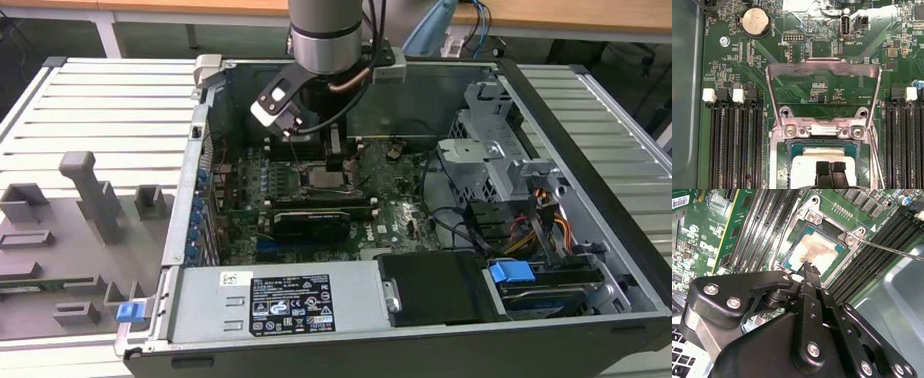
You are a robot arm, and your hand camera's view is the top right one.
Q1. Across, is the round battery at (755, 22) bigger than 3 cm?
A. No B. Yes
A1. A

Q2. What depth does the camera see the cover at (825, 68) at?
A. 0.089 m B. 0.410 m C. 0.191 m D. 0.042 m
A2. C

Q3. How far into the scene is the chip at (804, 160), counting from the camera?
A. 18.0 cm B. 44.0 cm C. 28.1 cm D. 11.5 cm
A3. A

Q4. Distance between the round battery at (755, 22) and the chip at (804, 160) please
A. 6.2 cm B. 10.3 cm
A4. B

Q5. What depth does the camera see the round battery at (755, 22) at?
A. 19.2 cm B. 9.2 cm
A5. A

